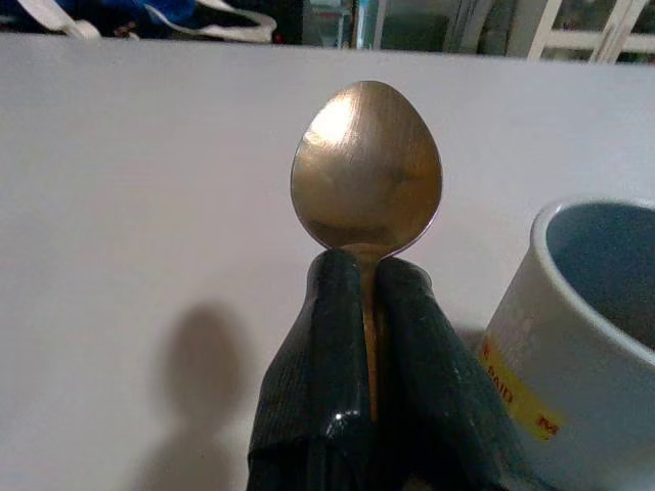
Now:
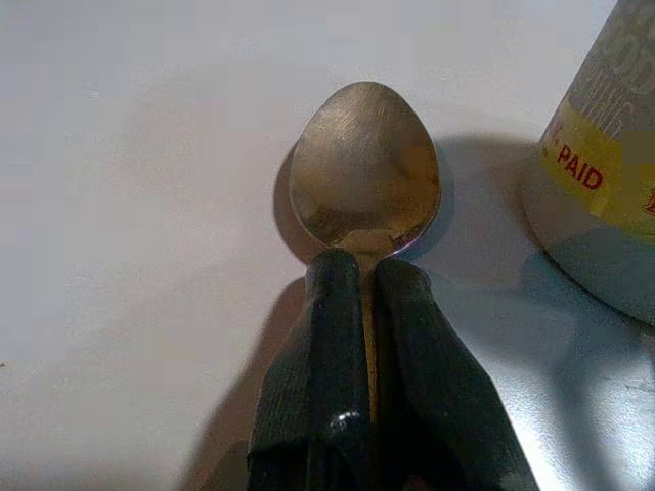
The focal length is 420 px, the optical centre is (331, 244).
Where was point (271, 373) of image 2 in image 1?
on the gripper
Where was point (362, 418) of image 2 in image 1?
on the gripper
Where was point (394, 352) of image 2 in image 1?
on the gripper
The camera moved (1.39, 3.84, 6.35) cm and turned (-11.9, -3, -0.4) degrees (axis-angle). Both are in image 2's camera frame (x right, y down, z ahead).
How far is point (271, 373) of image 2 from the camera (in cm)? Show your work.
In image 1: it moves with the camera, so can't triangulate
Depth by eye: about 6.7 cm
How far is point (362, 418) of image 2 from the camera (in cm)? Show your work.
In image 1: it moves with the camera, so can't triangulate
Depth by eye: about 5.9 cm
